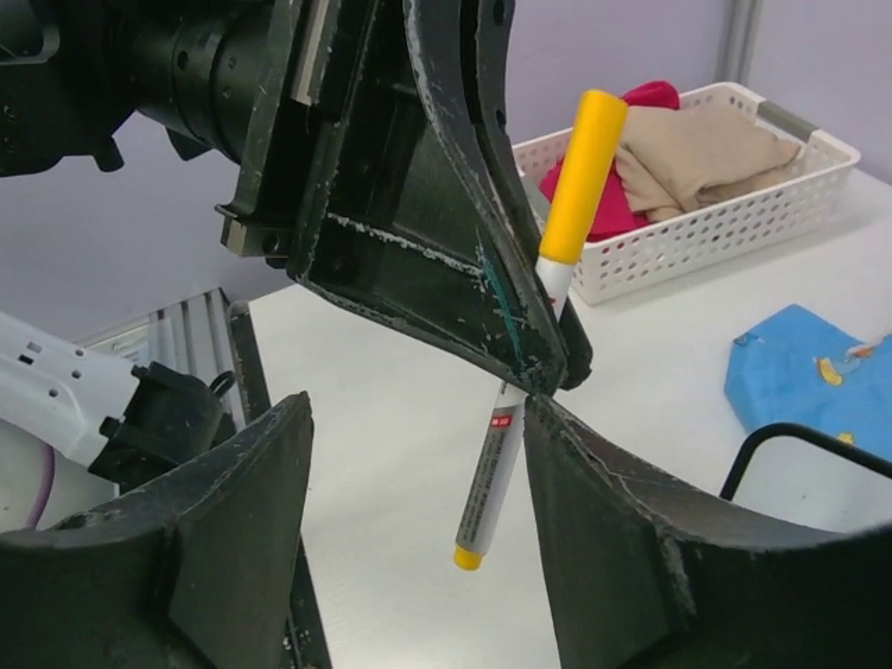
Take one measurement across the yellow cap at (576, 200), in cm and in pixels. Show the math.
Actual span ≈ 4.1 cm
Edge pixels: (558, 261), (608, 94)
Span in pixels = sqrt((608 - 558)^2 + (261 - 94)^2) = 174 px
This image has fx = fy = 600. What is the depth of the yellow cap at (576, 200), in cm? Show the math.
Depth = focal length * actual span / span in pixels = 600 * 4.1 / 174 = 14.1 cm
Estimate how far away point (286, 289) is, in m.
0.717
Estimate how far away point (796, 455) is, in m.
0.263
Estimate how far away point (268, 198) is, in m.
0.172
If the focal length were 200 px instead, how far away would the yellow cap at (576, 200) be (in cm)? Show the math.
Depth = focal length * actual span / span in pixels = 200 * 4.1 / 174 = 4.7 cm
